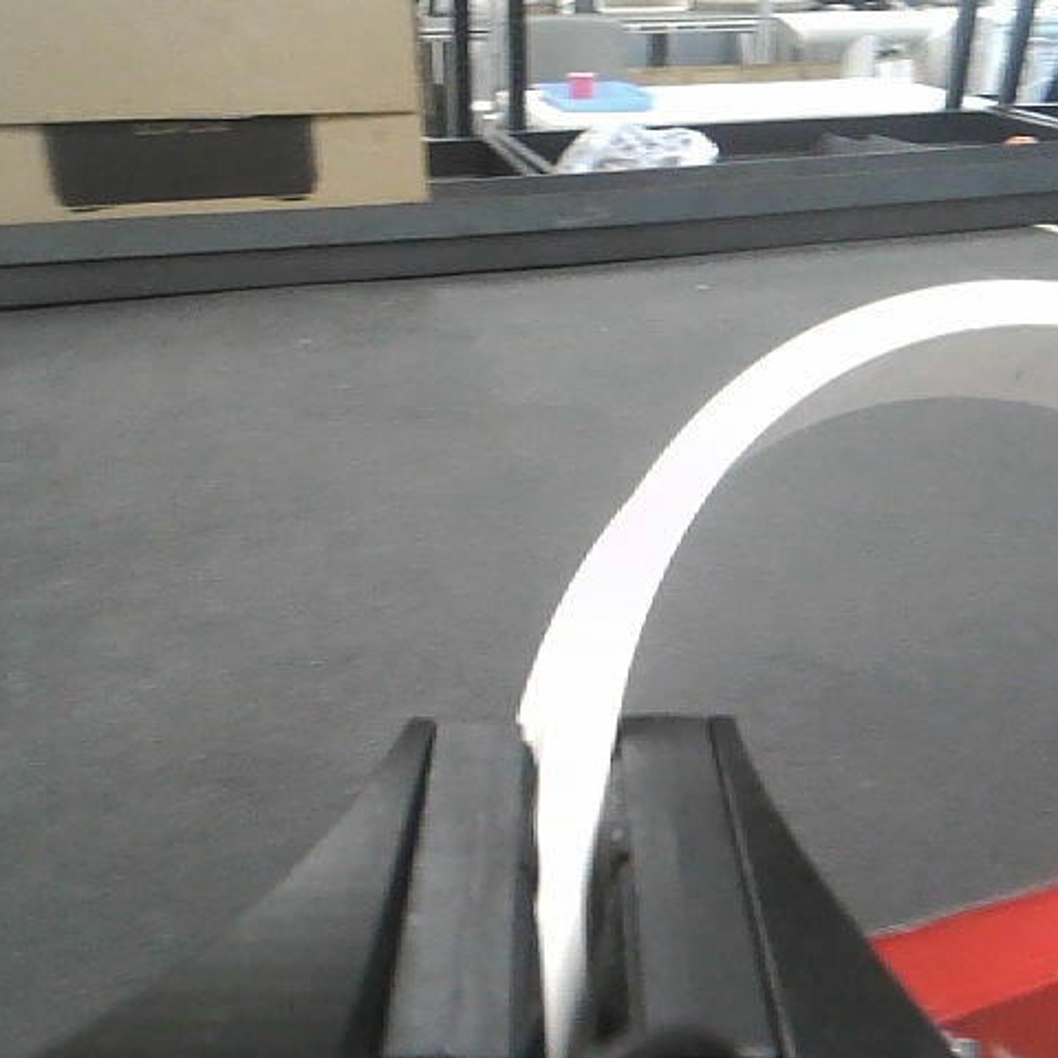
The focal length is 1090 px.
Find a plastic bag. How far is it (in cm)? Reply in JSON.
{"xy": [616, 148], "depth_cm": 189.4}
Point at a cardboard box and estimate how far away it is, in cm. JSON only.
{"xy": [42, 109], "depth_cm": 95.9}
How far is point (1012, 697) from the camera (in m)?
0.506
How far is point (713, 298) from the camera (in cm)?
104.5
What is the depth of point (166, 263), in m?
1.017
